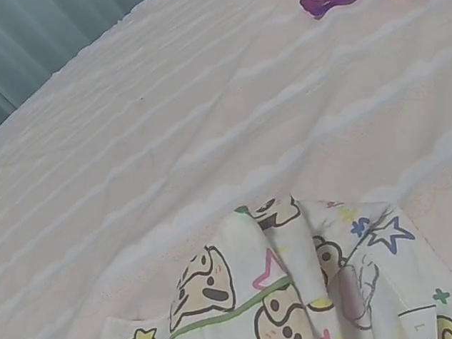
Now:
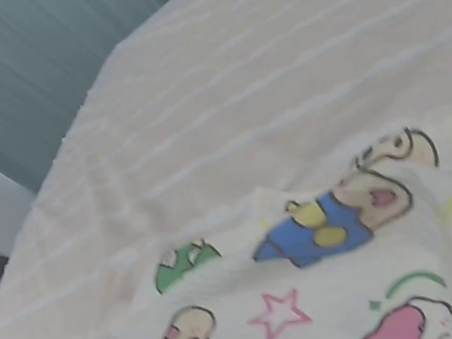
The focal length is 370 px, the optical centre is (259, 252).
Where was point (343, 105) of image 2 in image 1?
[12, 314]
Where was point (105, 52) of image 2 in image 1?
out of view
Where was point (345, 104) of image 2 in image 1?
[13, 313]
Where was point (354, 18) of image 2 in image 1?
[43, 221]
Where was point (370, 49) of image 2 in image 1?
[37, 260]
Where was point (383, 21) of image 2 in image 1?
[51, 229]
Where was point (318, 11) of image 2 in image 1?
[35, 204]
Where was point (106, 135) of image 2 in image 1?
out of view
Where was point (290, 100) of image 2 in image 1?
out of view
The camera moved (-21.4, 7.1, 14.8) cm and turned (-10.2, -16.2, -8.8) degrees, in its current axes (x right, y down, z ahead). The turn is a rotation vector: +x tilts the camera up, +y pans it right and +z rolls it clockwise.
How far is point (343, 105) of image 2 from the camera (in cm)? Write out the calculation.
Match in image 1: (12, 314)
Lens distortion: too large to triangulate
Depth ≈ 25.2 cm
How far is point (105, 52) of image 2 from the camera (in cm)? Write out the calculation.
Match in image 1: out of view, so can't triangulate
Depth ≈ 146.4 cm
